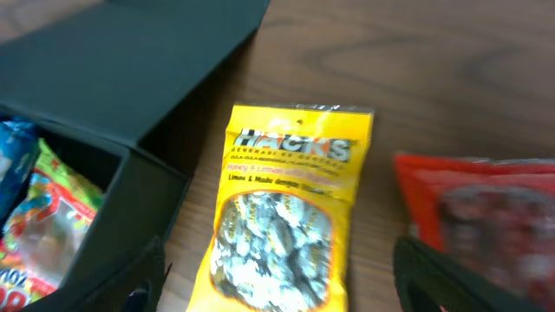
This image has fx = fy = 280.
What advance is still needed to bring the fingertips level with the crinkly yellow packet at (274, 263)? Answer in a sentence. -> For the fingertips to be even with the crinkly yellow packet at (274, 263), the arm must advance 0.067 metres.
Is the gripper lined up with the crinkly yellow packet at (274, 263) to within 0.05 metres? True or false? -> False.
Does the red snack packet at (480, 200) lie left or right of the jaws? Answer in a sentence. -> To bring the tool in line with the red snack packet at (480, 200), nudge it right.
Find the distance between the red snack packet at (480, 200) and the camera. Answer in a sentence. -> The red snack packet at (480, 200) has a depth from the camera of 0.171 metres.
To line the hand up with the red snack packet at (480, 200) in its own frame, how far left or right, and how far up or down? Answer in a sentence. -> Aligning the claw with the red snack packet at (480, 200) in the gripper's own frame takes 0.126 metres right and 0.026 metres down.
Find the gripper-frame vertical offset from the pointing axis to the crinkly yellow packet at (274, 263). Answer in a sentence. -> The gripper's vertical error to the crinkly yellow packet at (274, 263), expressed in its own frame, is 0.072 metres down.
